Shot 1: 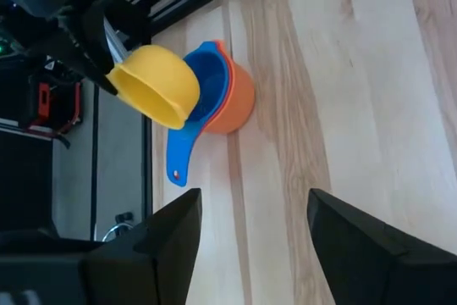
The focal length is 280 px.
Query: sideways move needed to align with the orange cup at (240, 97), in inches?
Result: Left by 0.1 inches.
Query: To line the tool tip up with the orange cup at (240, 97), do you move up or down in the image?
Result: Up.
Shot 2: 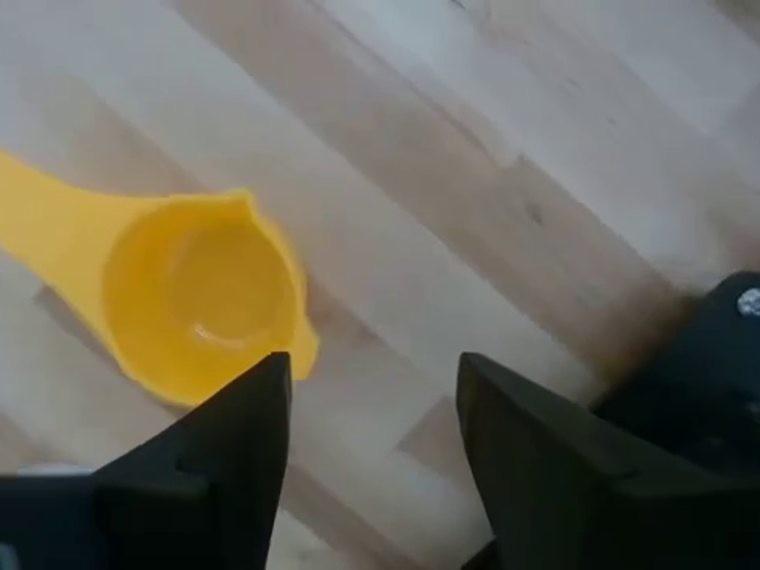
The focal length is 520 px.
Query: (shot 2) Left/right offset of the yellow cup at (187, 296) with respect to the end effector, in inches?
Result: Left by 2.7 inches.
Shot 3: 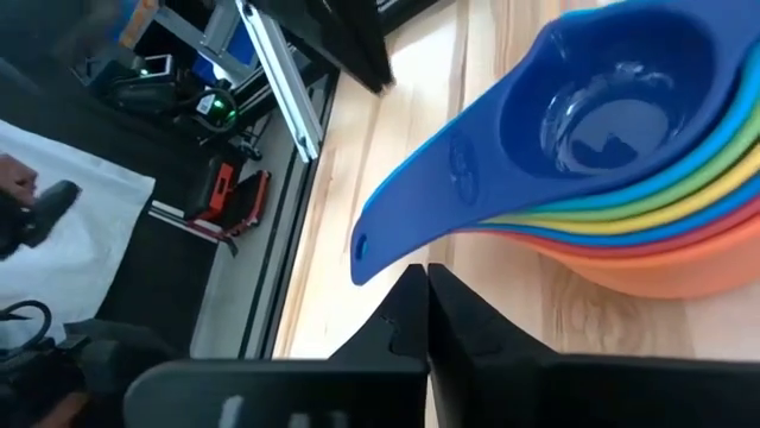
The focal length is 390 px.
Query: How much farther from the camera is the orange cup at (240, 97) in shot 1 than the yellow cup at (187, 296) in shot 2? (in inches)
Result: 2.4 inches.
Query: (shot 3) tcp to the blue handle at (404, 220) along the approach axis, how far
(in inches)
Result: 1.2 inches.
